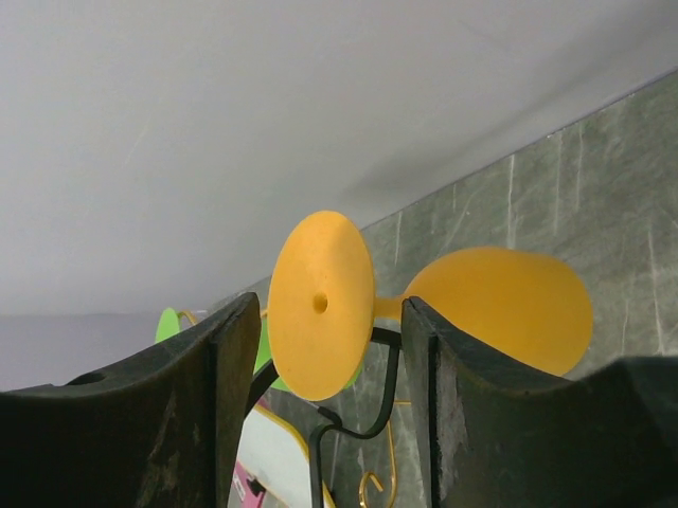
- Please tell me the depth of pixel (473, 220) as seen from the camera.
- 423 mm
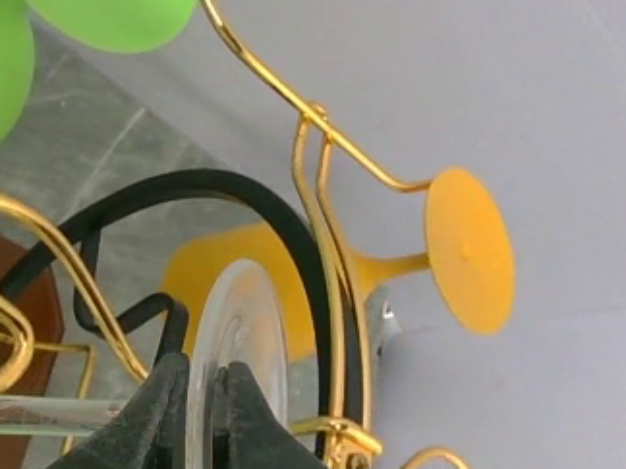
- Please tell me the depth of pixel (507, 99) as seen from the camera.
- 496 mm
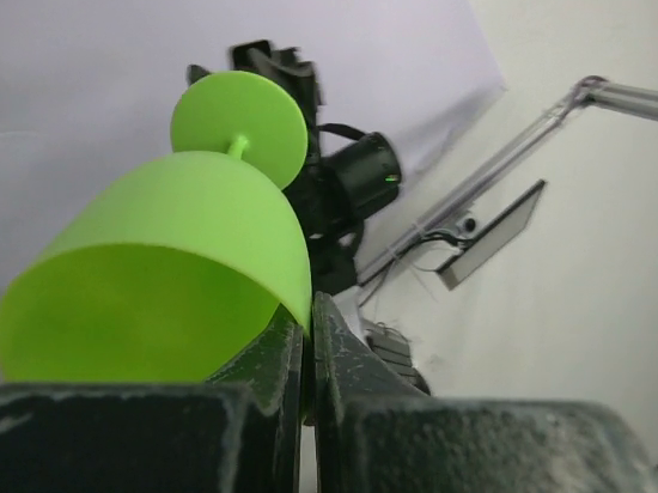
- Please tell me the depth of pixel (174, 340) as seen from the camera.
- 157 mm
